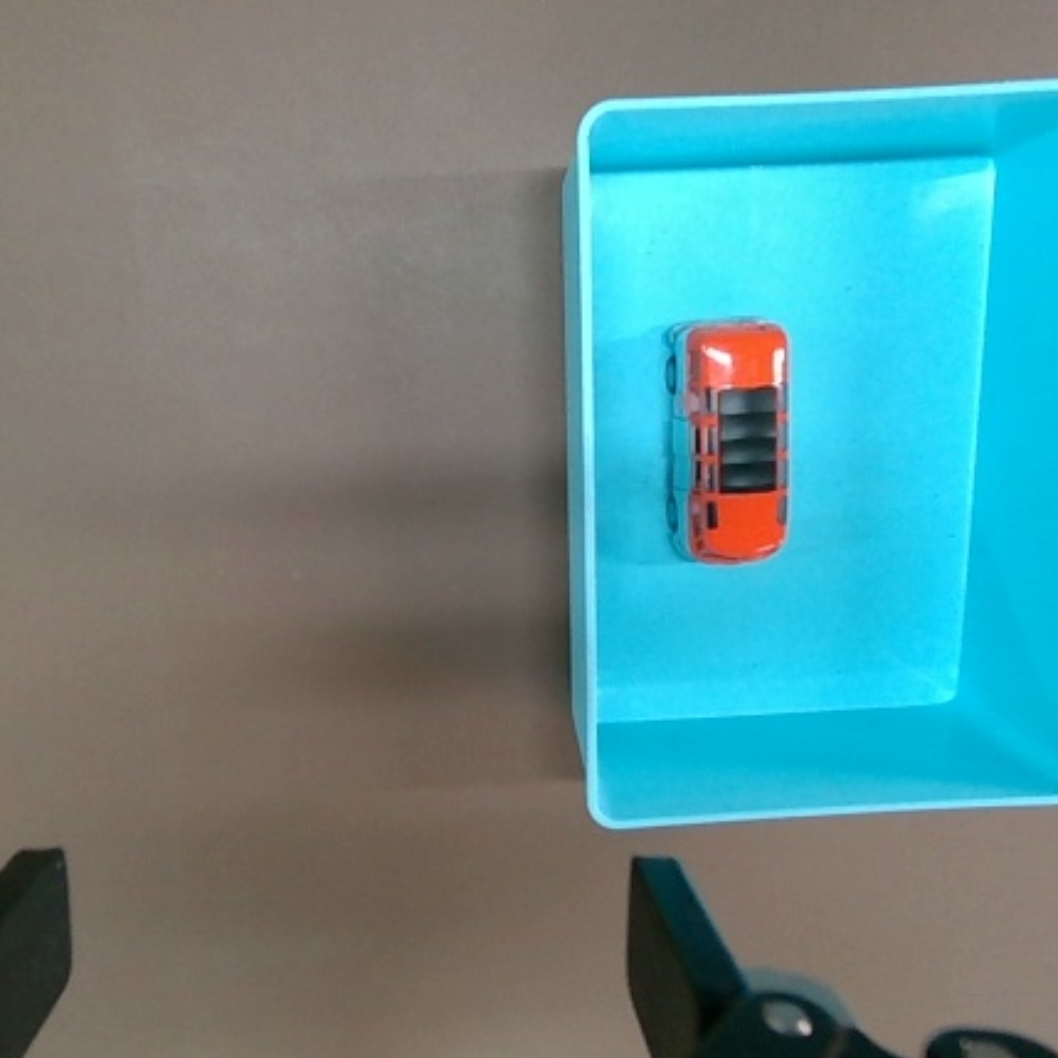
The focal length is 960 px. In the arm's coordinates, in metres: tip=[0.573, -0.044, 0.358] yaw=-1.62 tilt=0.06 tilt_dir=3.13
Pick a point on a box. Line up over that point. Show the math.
Box: pixel (1041, 432)
Going straight down, the gripper lands at: (392, 530)
Gap right in the picture: about 0.316 m
Gap up in the picture: about 0.053 m
Picture right, in the arm's axes = (cos(yaw), sin(yaw)) = (cos(-1.62), sin(-1.62)) = (-0.049, -0.999)
Picture up, in the arm's axes = (-sin(yaw), cos(yaw)) = (0.999, -0.049)
Move = gap right * picture right + gap up * picture up = 0.316 * (-0.049, -0.999) + 0.053 * (0.999, -0.049) = (0.037, -0.318) m
New position = tip + move = (0.573, -0.044) + (0.037, -0.318) = (0.610, -0.362) m
Distance to move = sqrt(0.037^2 + (-0.318)^2) = 0.320 m
Lined up before the move (within 0.02 m)? 0.320 >= 0.02, so no
